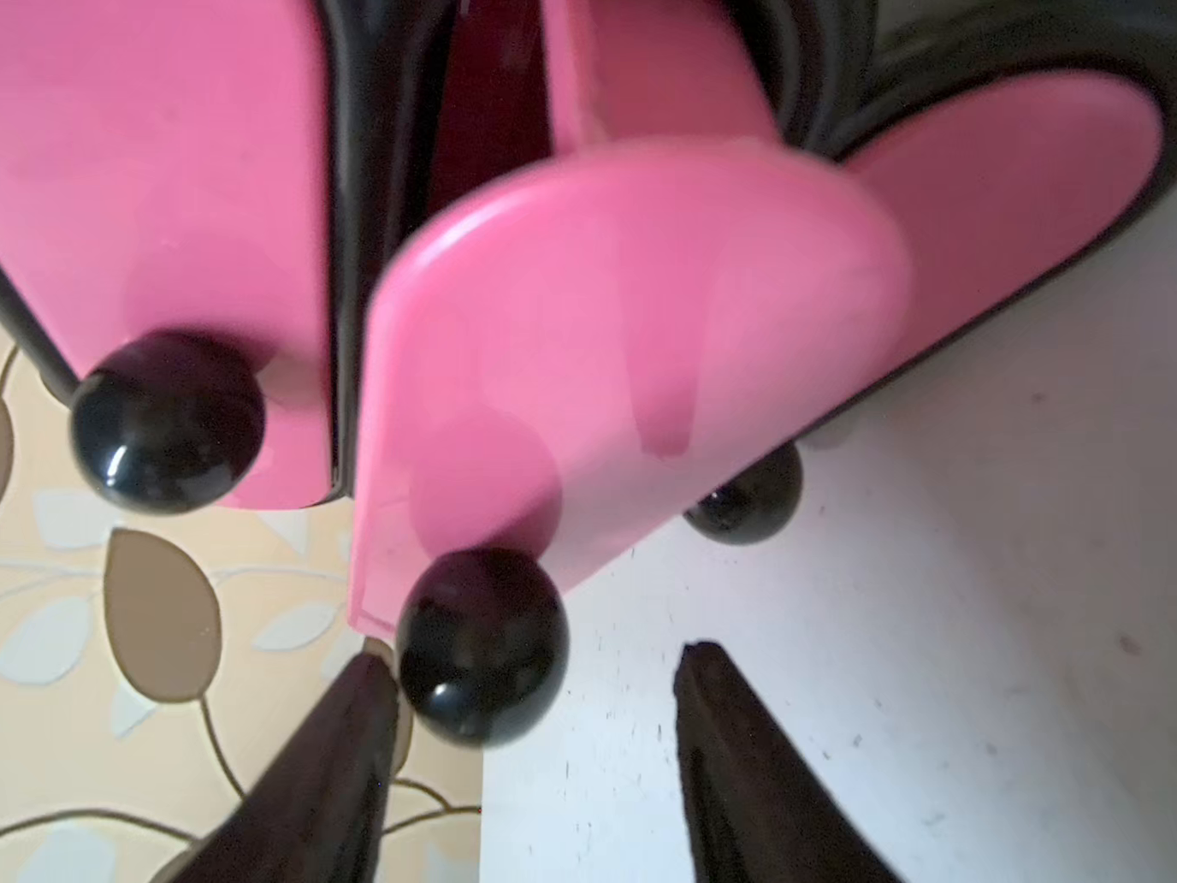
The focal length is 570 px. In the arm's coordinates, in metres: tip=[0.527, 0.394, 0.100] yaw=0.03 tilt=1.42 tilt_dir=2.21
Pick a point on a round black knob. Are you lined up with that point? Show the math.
Round black knob: at (165, 406)
Where the gripper would land if it went straight down: (526, 688)
Gap right in the image ≈ 0.009 m, after correcting for the viewing angle (in raw pixels, the point is left of the landing spot)
Gap up in the image ≈ 0.036 m
Image right, in the arm's axes = (cos(yaw), sin(yaw)) = (cos(0.03), sin(0.03)) = (1.000, 0.030)
Image up, in the arm's axes = (-sin(yaw), cos(yaw)) = (-0.030, 1.000)
Move = gap right × image right + gap up × image up = 0.009 × (1.000, 0.030) + 0.036 × (-0.030, 1.000) = (0.008, 0.036) m
Goal = tip + move = (0.527, 0.394) + (0.008, 0.036) = (0.535, 0.430) m
Length of the move = √(0.008² + 0.036²) = 0.037 m
Lined up (within 0.02 m)? 0.037 ≥ 0.02, so no
